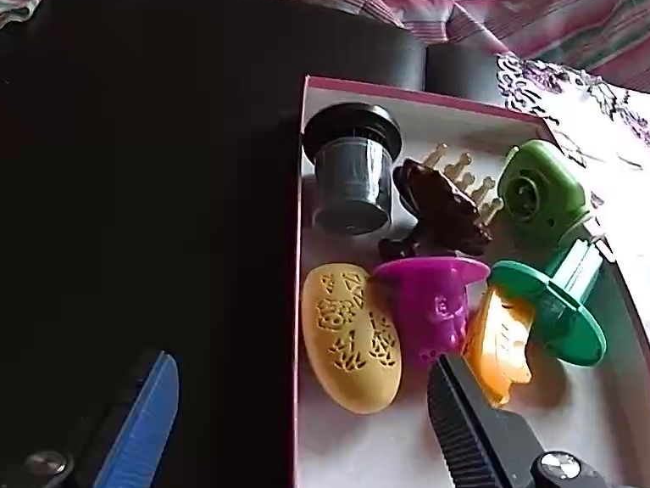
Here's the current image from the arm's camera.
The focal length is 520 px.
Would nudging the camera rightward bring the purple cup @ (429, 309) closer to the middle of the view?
yes
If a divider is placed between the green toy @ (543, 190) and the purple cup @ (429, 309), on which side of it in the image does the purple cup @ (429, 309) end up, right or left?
left
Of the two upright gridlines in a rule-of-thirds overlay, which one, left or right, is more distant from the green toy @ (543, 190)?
left
